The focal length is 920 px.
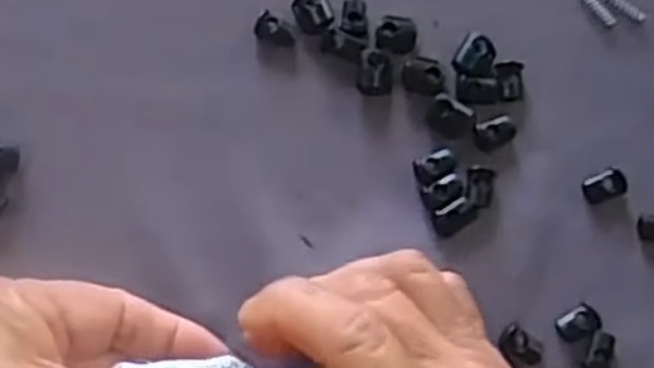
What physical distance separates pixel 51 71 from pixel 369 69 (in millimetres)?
116

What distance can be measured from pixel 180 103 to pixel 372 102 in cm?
7.0

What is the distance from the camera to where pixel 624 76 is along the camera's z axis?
1.124 ft

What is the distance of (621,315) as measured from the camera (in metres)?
0.326

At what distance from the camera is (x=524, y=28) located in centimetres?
34.3

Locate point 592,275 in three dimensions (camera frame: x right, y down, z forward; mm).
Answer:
(92, 31, 327)

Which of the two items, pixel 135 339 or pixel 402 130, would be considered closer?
pixel 135 339

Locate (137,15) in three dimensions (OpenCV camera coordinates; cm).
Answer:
(-7.0, -6.2, 33.4)

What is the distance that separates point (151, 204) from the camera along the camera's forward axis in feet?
1.065

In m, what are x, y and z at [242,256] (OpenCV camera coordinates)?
(-0.030, 0.025, 0.320)

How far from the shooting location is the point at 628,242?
13.04 inches

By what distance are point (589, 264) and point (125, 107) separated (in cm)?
17.3

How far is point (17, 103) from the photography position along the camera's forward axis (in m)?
0.321

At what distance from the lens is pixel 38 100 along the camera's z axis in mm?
323

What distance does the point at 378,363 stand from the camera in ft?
0.801

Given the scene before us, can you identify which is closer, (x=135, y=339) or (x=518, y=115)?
(x=135, y=339)

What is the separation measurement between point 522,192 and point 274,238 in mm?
89

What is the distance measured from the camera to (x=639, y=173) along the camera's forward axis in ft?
1.099

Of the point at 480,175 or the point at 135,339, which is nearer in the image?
the point at 135,339

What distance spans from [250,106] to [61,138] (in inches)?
2.73
